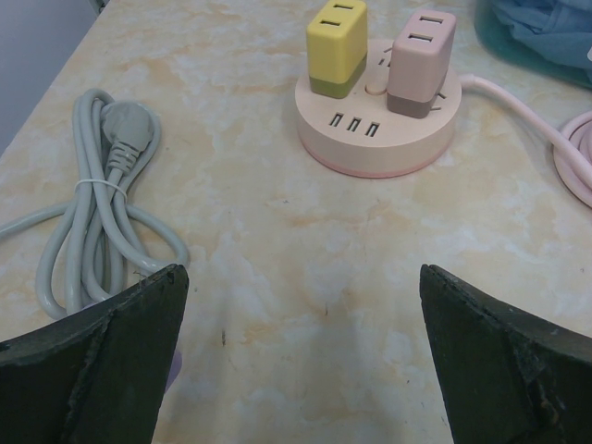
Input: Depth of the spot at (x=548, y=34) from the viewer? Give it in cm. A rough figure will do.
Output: 28 centimetres.
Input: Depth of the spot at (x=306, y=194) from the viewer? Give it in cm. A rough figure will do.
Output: 26 centimetres.
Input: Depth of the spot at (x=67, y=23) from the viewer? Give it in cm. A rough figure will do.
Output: 44 centimetres.
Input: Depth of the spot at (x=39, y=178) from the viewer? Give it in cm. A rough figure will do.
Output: 29 centimetres.
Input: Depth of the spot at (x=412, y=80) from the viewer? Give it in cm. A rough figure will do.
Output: 22 centimetres.
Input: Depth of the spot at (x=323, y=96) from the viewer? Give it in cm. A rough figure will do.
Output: 26 centimetres.
